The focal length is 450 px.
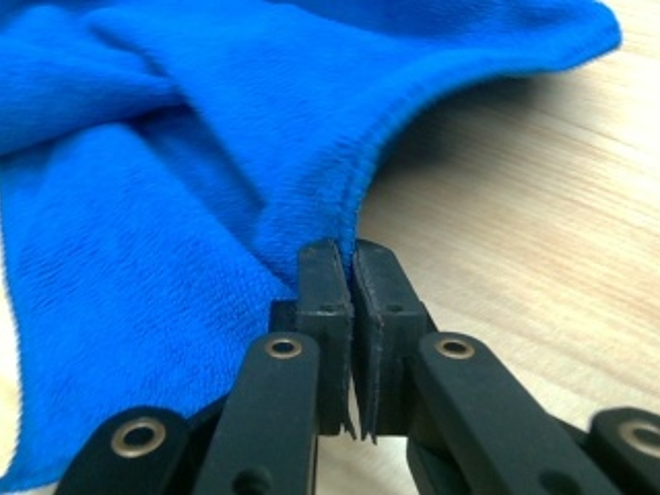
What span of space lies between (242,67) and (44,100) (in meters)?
0.066

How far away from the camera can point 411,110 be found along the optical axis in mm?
118

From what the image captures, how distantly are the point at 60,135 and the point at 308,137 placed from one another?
0.312ft

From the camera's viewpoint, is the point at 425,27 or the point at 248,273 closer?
the point at 248,273

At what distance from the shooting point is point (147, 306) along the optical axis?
0.109m

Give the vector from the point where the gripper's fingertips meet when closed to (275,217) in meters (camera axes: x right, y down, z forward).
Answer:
(-0.016, -0.014, 0.002)

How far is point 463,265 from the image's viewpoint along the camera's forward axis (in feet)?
0.468

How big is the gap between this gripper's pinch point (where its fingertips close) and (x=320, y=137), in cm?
3.7

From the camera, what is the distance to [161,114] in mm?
166

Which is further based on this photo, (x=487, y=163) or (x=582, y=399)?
(x=487, y=163)

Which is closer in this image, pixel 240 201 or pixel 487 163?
pixel 240 201

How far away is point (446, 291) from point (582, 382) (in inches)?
1.68

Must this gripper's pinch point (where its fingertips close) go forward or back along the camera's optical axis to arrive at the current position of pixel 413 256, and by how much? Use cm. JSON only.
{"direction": "forward", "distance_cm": 3.1}

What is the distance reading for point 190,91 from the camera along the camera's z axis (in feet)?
0.497

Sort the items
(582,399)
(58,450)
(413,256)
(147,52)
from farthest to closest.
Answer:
(147,52) → (413,256) → (582,399) → (58,450)

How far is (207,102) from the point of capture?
0.146 m

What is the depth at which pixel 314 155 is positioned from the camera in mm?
114

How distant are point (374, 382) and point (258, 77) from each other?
118mm

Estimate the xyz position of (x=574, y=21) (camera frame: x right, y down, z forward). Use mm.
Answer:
(86, -80, 163)

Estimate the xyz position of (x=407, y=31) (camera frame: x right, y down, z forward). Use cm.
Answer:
(3.1, -8.8, 18.4)

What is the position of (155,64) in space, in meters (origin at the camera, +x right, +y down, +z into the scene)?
(-0.065, -0.069, 0.164)

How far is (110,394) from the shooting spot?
96mm

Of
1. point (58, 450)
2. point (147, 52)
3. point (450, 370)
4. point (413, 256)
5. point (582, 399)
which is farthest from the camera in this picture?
point (147, 52)

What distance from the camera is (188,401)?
94 millimetres

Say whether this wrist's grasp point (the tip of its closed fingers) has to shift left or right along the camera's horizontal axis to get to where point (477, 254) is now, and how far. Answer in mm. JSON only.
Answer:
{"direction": "right", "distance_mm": 44}

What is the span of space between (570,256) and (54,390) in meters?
0.148

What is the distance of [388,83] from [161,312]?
8.6cm
